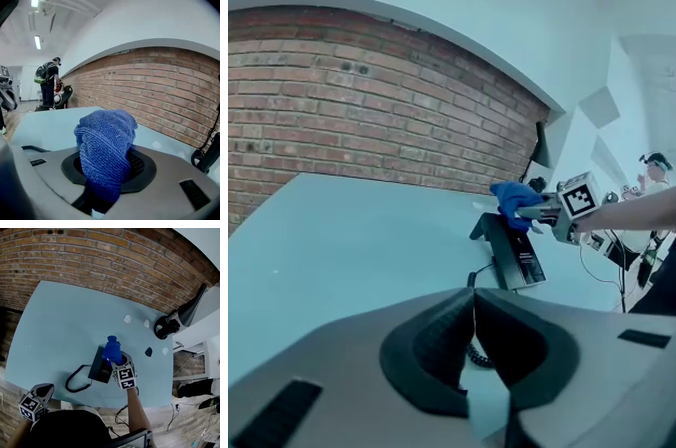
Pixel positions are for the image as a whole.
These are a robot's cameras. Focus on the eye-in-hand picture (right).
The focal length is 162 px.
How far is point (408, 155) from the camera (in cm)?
67.7
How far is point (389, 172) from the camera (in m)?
0.665
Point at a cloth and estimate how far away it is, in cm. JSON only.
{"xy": [512, 199], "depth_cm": 36.8}
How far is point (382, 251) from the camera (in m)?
0.305
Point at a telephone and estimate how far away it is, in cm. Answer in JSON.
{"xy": [517, 253], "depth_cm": 36.4}
